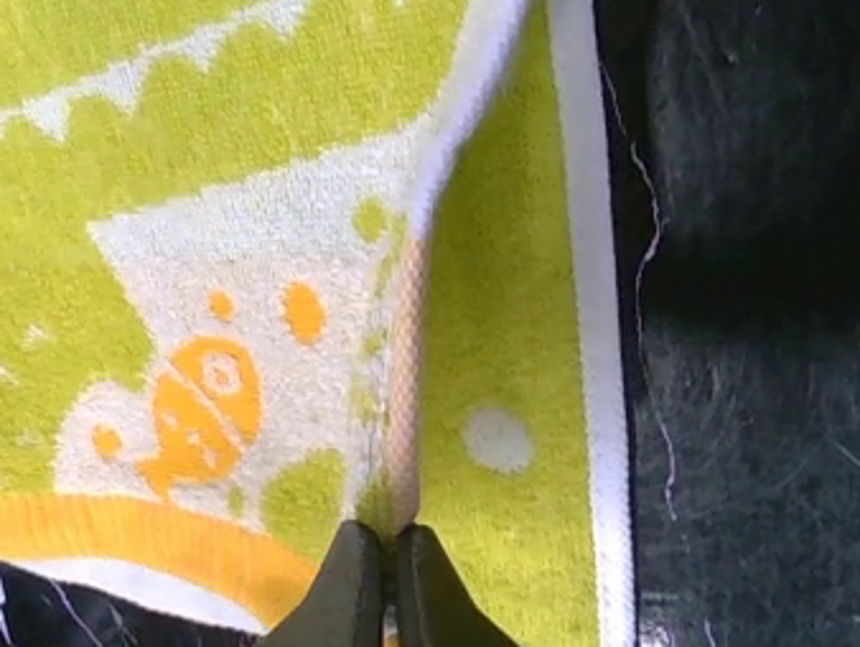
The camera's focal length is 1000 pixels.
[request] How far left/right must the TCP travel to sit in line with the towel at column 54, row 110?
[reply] left by 6.7cm
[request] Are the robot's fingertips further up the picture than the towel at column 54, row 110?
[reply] no
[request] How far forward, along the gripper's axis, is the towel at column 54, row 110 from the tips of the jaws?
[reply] 9.3cm
